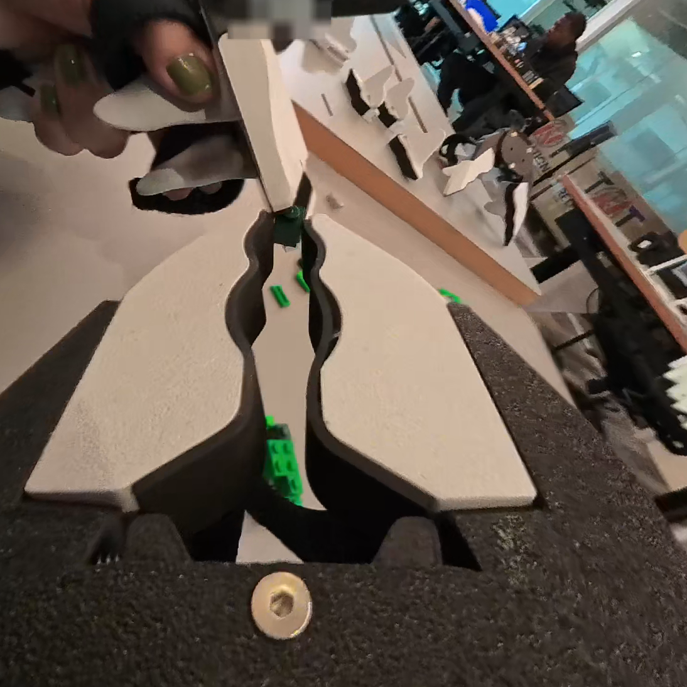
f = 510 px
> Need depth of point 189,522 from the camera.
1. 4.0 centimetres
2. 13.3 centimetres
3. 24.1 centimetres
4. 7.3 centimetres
4
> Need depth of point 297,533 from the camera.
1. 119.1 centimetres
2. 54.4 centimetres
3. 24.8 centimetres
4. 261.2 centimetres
3
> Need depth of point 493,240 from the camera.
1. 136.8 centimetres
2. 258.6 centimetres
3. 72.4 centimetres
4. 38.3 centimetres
3
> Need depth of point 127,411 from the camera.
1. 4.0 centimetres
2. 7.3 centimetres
2
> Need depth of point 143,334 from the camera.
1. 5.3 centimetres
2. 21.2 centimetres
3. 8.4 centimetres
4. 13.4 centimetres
3
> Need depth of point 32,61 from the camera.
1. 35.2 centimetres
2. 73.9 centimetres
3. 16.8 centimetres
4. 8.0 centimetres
3
